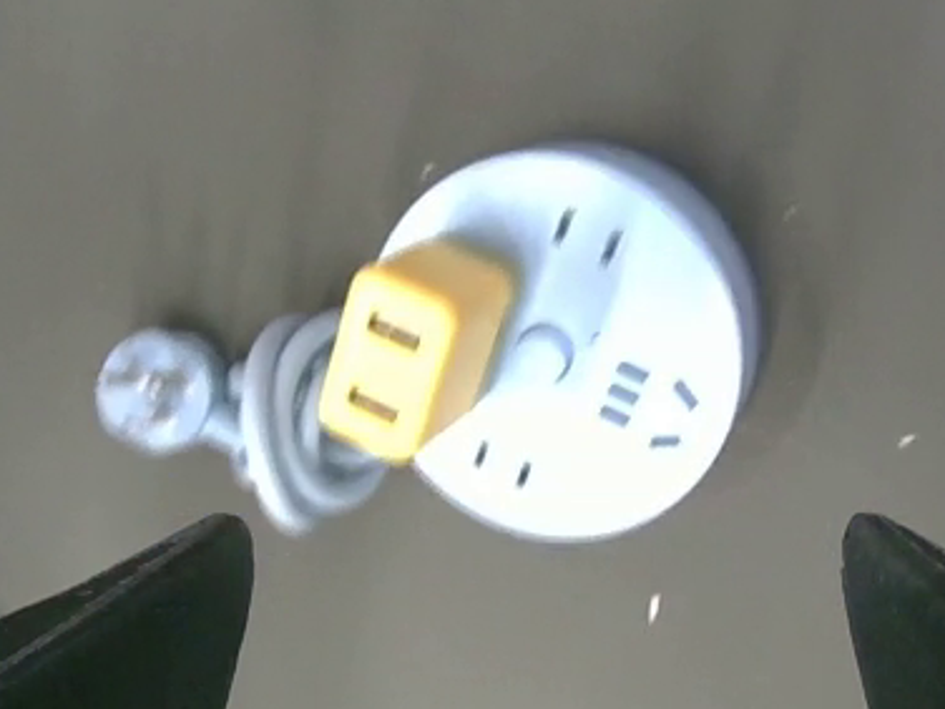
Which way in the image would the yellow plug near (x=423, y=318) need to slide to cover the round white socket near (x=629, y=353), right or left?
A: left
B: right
B: right

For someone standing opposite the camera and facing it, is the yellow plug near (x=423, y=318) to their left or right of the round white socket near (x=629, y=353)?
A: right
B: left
A: right

